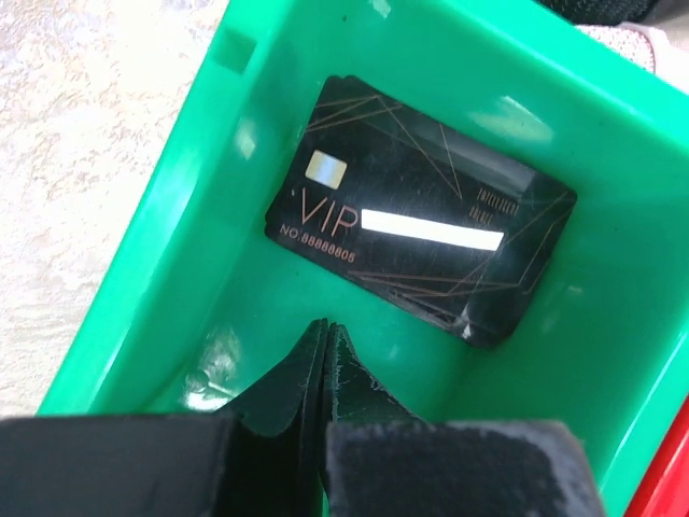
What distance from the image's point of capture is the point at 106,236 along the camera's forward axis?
150 mm

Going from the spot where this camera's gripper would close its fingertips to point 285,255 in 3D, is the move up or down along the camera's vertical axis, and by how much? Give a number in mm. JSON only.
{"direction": "up", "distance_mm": 27}

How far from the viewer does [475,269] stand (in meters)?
0.137

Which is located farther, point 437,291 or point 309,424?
point 437,291

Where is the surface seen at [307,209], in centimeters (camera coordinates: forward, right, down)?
(13.1, -1.4, -1.6)

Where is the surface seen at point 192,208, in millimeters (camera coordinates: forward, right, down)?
(77, -29, -10)

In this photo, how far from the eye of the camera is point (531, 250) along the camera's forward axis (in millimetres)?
138

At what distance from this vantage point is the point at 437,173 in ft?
0.431

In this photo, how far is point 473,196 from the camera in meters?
0.134

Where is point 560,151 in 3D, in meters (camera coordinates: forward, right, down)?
(0.112, 0.056, -0.030)

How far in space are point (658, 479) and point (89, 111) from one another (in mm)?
196

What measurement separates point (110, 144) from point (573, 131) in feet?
0.482

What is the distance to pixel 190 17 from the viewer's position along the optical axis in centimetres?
14.6

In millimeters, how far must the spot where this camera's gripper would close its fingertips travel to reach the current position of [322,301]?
11

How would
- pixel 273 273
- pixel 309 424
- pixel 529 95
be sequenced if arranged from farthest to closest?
pixel 273 273 > pixel 529 95 > pixel 309 424

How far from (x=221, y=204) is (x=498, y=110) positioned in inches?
2.81

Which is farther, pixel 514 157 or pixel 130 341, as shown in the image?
pixel 514 157

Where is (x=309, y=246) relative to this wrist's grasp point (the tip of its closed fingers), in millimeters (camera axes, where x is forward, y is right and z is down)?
(-15, -5, -29)

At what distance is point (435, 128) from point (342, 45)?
3.9cm

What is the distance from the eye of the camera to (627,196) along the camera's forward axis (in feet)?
0.371

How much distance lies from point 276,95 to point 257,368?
0.099 m

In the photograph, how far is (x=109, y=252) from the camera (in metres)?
0.151

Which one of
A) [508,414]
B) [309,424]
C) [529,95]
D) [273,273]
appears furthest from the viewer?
[273,273]

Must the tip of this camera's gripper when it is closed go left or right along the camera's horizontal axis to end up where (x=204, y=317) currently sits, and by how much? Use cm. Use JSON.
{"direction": "left", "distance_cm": 4.1}

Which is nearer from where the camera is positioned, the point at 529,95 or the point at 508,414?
the point at 529,95

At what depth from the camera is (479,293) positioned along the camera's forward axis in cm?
13.8
